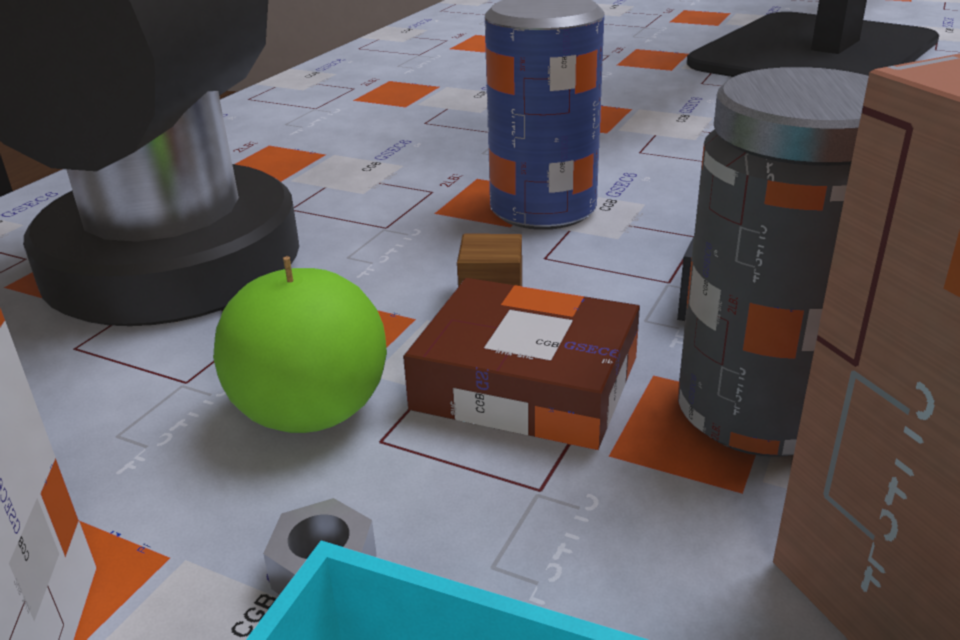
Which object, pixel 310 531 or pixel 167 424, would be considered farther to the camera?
pixel 167 424

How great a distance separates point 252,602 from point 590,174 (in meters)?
0.319

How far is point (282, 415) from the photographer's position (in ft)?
1.117

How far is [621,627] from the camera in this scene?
28.0 centimetres

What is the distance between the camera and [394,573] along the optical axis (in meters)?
0.228

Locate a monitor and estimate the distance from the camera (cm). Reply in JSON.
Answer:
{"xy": [826, 47], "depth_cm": 79.0}

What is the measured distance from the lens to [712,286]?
1.052 feet

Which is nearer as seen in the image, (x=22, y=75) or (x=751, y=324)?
(x=751, y=324)

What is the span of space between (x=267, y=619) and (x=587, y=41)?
14.00 inches

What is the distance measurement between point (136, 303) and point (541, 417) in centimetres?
21.5

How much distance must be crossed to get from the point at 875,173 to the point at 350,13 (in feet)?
11.678

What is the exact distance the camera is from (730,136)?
295 millimetres

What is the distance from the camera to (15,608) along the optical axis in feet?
0.801

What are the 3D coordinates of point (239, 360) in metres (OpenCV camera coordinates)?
(-0.091, 0.015, 0.335)

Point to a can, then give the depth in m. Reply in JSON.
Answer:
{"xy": [544, 110], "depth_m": 0.484}

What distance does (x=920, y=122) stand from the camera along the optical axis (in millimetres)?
203

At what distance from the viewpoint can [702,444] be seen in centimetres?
35.4

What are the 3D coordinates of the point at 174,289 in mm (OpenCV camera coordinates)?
(-151, -15, 436)

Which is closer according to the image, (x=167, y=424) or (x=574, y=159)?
(x=167, y=424)
